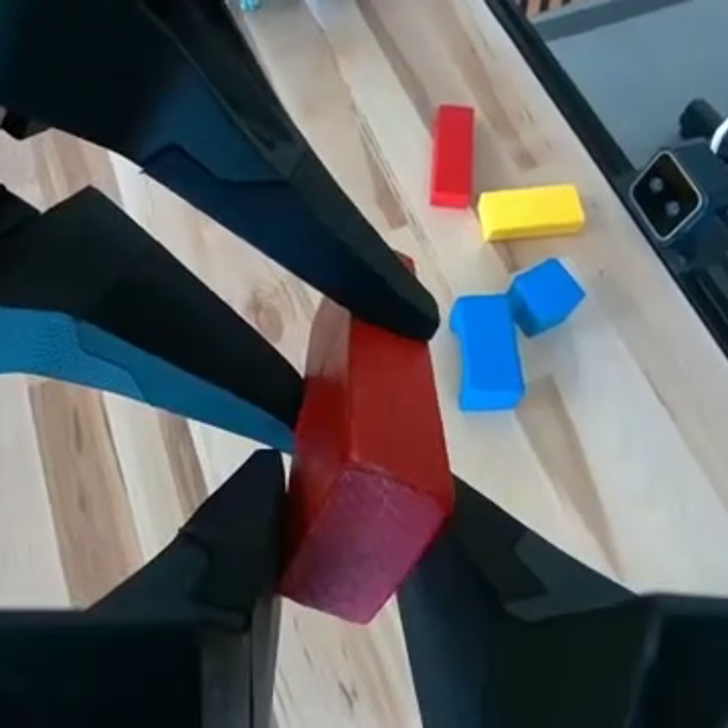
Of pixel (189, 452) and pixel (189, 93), pixel (189, 452) is lower.
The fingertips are 26.2 cm off the tabletop.
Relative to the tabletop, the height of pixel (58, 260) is 26.8 cm.
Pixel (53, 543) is 0.0 cm above the tabletop.
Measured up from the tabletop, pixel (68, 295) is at 27.0 cm.
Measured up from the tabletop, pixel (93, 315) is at 26.8 cm.
